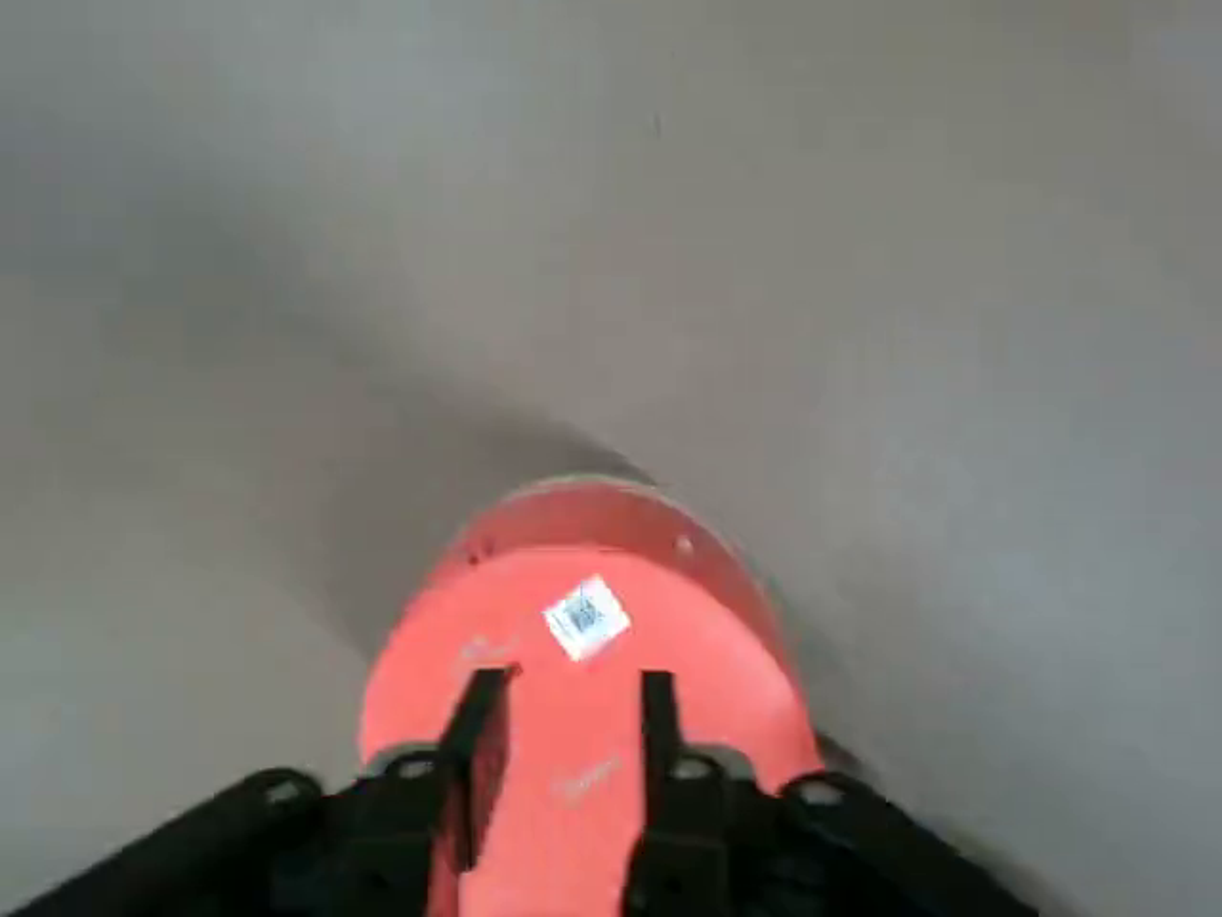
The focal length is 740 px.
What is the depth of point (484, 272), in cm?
43.0
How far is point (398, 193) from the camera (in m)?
0.425
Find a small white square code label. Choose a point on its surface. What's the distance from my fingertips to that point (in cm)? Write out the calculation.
Where the fingertips would meet: pixel (575, 709), depth ≈ 15.6 cm
Small white square code label: pixel (587, 619), depth ≈ 26.9 cm
Ahead = object depth - fingertip depth = 26.9 - 15.6 = 11.3 cm
Right of the fingertips ≈ -0.2 cm
Down from the fingertips ≈ 0.4 cm
Straight-line distance = sqrt(ahead^2 + right^2 + down^2) = sqrt(11.3^2 + (-0.2)^2 + 0.4^2) = 11.3 cm
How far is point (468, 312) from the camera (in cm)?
43.4
